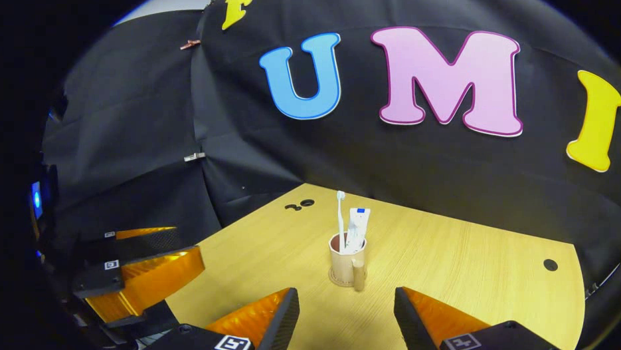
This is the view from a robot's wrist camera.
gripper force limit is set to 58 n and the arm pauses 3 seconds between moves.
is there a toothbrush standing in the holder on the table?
yes, a white toothbrush is standing in it.
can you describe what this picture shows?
a gripper with orange fingers faces a light wooden table holding a cup with a toothbrush and a tube in it, with big colorful letters on a black backdrop behind.
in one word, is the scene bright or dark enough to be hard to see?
bright
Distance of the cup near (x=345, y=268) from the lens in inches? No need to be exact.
15 inches
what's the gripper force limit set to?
the gripper force limit is set to 58 n.
